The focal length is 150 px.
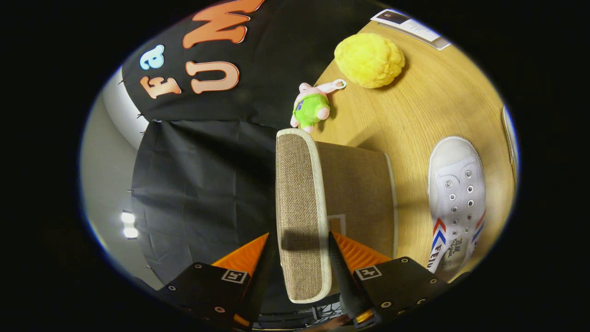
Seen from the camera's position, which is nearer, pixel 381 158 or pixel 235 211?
pixel 381 158

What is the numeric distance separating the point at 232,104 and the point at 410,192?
114.9 cm

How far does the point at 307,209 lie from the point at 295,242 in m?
0.04

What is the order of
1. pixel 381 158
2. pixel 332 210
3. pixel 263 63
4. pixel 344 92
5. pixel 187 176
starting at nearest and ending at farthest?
pixel 332 210 → pixel 381 158 → pixel 344 92 → pixel 263 63 → pixel 187 176

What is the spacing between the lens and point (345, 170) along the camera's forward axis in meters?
0.20

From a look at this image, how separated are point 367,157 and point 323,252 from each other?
0.608 feet

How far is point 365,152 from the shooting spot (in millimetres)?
235

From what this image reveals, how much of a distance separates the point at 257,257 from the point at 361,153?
217 millimetres

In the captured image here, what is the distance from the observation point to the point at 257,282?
0.06m

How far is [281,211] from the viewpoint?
13.2 centimetres

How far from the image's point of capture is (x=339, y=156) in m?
0.20

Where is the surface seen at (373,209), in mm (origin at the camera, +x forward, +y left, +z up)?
(207, -114, -65)

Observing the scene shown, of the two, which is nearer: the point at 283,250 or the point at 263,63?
the point at 283,250

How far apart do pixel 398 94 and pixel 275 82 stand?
0.72 m

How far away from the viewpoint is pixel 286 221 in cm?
12.9

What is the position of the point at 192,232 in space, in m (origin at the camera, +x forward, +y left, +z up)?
(0.761, 0.722, -0.472)

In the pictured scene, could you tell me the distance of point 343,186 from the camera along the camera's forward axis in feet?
0.62

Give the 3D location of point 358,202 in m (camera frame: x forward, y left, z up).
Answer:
(0.195, -0.083, -0.048)

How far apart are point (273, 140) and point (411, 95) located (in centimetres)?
104.9

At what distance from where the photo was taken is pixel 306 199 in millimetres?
133

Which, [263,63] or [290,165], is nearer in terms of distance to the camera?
[290,165]

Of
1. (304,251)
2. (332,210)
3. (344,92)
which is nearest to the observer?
(304,251)

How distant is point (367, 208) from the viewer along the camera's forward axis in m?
0.20
